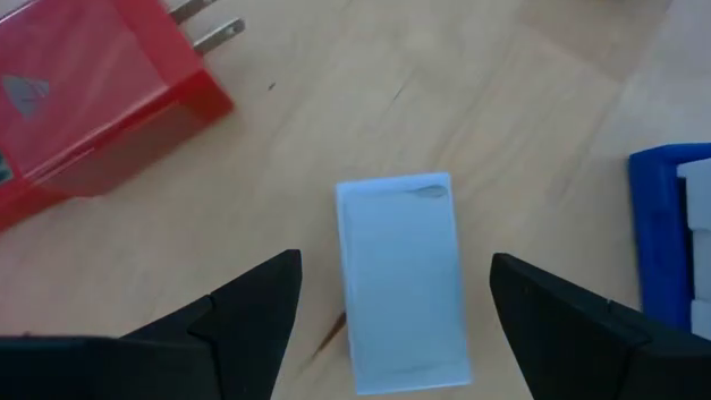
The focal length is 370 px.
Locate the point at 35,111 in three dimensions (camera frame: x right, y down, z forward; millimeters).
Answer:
(-83, -23, 95)

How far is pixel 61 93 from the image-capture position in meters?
0.096

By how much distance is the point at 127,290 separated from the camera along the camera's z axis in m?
0.119

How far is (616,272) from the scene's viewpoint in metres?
0.126

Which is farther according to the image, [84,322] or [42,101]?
[84,322]

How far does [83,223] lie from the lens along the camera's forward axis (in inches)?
4.74

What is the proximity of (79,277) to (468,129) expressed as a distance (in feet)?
0.455

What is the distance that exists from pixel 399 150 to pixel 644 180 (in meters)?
0.083

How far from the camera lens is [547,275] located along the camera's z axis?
8.7 centimetres

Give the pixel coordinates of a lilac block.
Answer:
(404,282)

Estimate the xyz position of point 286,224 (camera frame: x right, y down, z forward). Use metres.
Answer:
(-0.023, 0.008, 0.123)

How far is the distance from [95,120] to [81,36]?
0.023m

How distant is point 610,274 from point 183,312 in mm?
135

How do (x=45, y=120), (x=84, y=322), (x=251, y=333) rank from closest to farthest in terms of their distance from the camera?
(x=251, y=333) → (x=45, y=120) → (x=84, y=322)

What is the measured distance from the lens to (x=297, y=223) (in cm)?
12.3

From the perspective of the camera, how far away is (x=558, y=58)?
132 mm

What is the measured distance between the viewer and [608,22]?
0.134 metres

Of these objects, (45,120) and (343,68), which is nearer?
(45,120)
